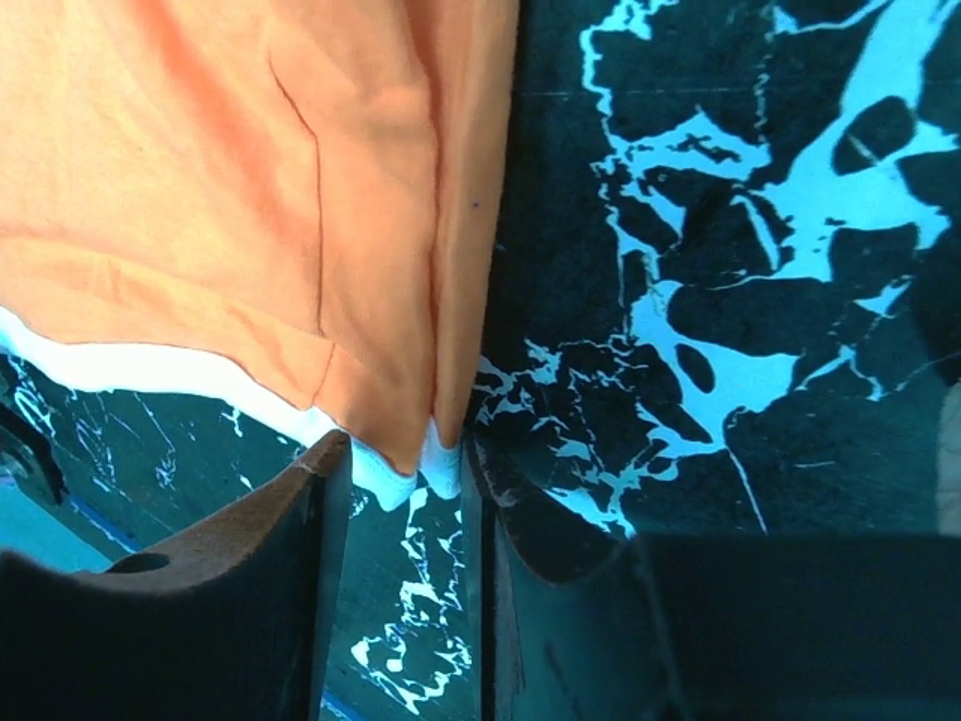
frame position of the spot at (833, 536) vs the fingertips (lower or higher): Lower.
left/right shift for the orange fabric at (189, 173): 42 millimeters to the left.
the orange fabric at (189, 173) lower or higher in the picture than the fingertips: Higher.
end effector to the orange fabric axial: 33 millimeters.
